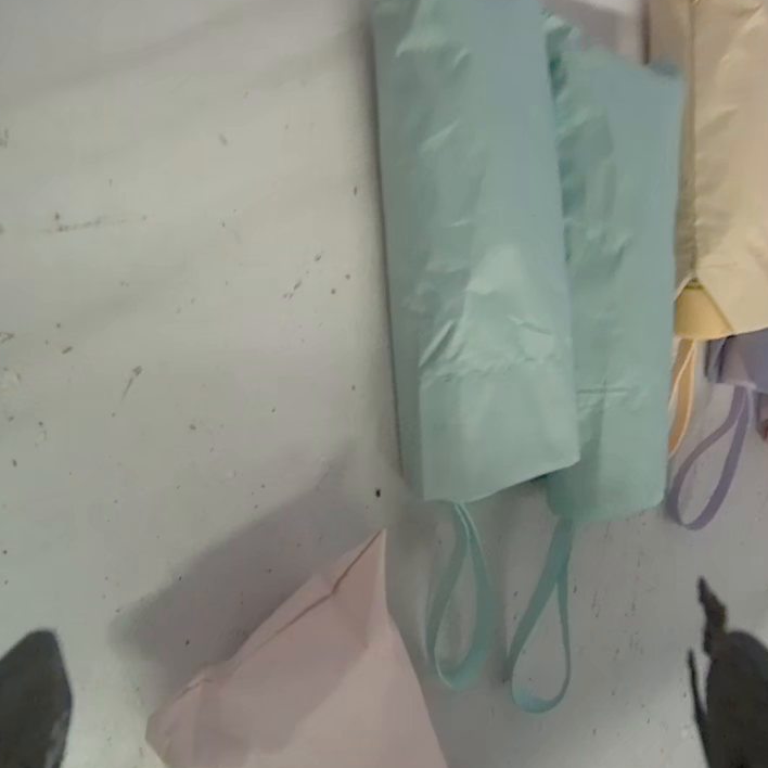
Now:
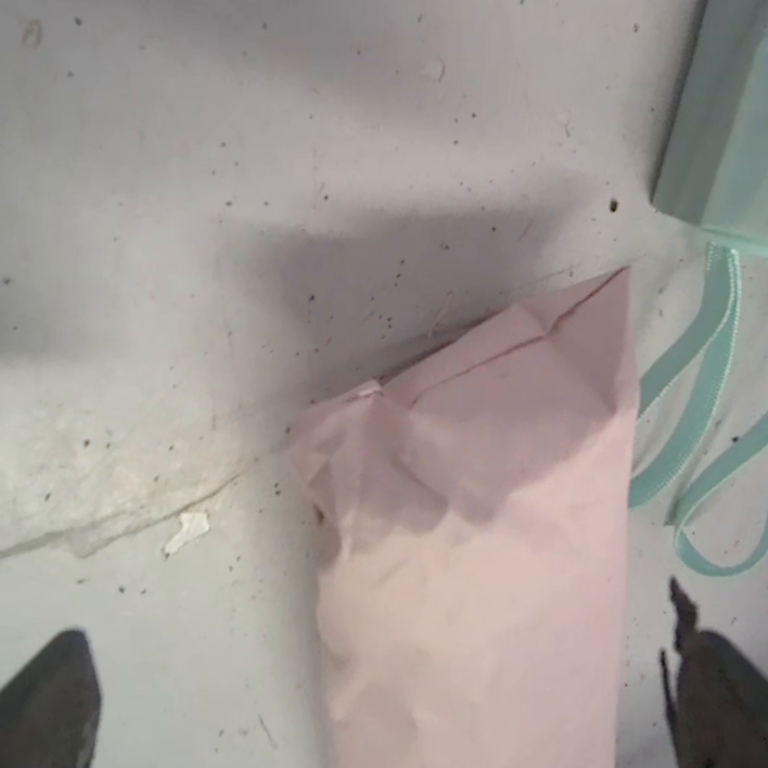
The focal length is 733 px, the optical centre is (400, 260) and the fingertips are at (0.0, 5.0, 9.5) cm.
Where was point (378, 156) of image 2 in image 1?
[206, 537]
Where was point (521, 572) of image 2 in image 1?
out of view
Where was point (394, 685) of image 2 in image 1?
out of view
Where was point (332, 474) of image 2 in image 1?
[174, 750]
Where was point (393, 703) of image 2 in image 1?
out of view
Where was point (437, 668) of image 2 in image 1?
out of view
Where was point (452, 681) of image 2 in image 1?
out of view
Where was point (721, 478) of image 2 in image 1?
[528, 634]
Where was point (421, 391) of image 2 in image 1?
[233, 669]
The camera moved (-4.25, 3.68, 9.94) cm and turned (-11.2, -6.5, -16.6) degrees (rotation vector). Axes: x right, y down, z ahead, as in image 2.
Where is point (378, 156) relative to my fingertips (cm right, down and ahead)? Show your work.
In image 1: (206, 537)
Lens distortion: small, but non-square pixels can throw off triangulation
Estimated depth ≈ 14.0 cm
Right of the camera = (x - centre x) * depth / focal length = (378 - 400) * 14.0 / 733 = -0.4 cm
Down from the camera = (y - centre y) * depth / focal length = (156 - 260) * 14.0 / 733 = -2.0 cm
Offset = (right, down, depth) - fingertips = (-0.4, -2.0, 14.0) - (0.0, 5.0, 9.5) = (-0.4, -7.0, 4.5) cm
If I closed now, would that point be between the fingertips? no
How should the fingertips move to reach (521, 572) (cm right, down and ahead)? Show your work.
In image 1: out of view, so can't triangulate
Estimated depth ≈ 12.8 cm
Right of the camera ≈ 2.1 cm
Down from the camera ≈ 5.1 cm
Offset = (right, down, depth) - fingertips = (2.1, 5.1, 12.8) - (0.0, 5.0, 9.5) = (2.1, 0.1, 3.3) cm
If I closed now, would that point be between the fingertips? no
